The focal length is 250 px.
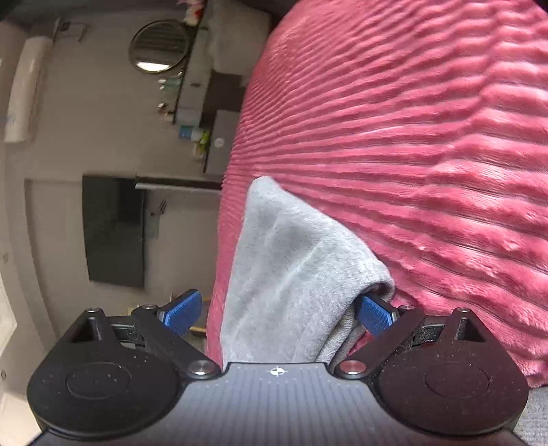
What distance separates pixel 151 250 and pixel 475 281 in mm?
2891

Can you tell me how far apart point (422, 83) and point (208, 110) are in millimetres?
1936

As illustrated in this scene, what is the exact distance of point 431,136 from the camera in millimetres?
124

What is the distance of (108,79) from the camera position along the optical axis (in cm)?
160.1

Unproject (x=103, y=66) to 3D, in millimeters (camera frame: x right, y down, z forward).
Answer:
(-1659, -1626, 1514)

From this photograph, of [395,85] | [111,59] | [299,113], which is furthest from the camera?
[111,59]

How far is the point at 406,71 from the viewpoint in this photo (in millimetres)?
137

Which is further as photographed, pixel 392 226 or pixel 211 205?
pixel 211 205

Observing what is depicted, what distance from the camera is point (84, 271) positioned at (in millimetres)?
2272

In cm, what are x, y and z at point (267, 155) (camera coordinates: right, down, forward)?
(-2.5, -14.7, 42.2)

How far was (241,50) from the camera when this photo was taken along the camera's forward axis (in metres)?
1.307

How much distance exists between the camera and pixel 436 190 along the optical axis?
0.399ft

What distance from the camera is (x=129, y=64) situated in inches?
63.18

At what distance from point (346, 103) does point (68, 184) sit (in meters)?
2.801

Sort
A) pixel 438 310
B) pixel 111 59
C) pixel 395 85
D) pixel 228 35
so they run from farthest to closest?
1. pixel 111 59
2. pixel 228 35
3. pixel 395 85
4. pixel 438 310

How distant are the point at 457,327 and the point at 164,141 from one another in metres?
2.453

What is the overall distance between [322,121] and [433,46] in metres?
0.154

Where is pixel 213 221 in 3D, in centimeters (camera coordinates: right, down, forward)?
(-71.9, -21.1, 261.6)

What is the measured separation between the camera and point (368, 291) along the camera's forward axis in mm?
135

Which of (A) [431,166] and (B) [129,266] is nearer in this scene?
(A) [431,166]

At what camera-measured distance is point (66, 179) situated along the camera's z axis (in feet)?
6.046

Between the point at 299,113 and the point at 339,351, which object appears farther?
the point at 299,113

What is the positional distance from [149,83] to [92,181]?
1.090 meters
